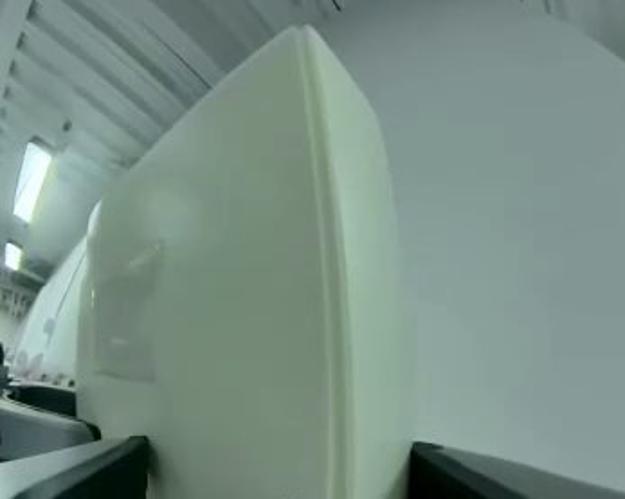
How far apart, point to point, are the surface at (150, 408) and the surface at (42, 262)? [meters] Format: JSON
Answer:
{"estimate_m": 4.613}
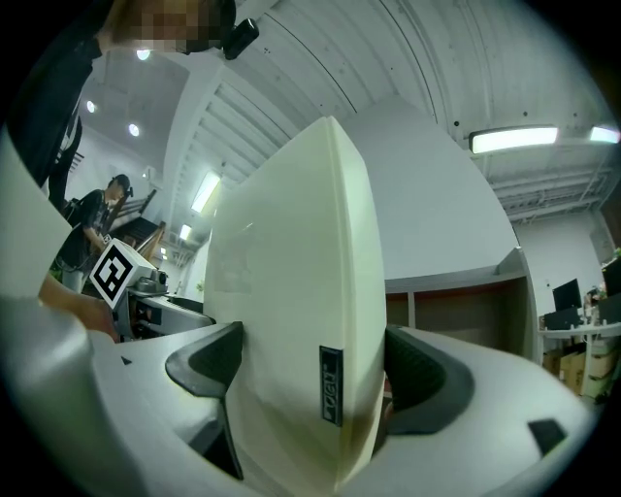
How far apart, point to point, are the surface at (199, 234) and the surface at (434, 149)? [meters] Format: JSON
Answer:
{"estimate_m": 4.787}
